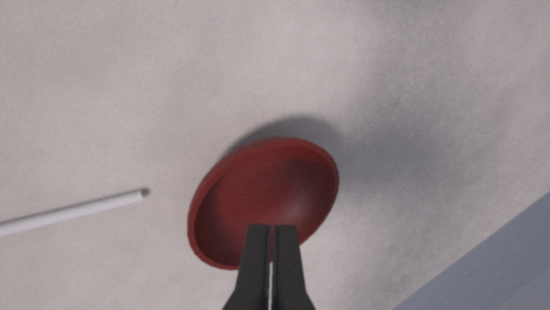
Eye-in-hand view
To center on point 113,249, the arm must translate left.
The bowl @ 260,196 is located 5 centimetres from the end effector's fingertips.
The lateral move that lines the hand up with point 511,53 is 15 centimetres right.
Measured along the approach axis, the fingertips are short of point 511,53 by 13 centimetres.
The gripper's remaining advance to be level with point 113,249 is 2 centimetres.
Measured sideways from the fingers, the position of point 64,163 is 8 centimetres left.
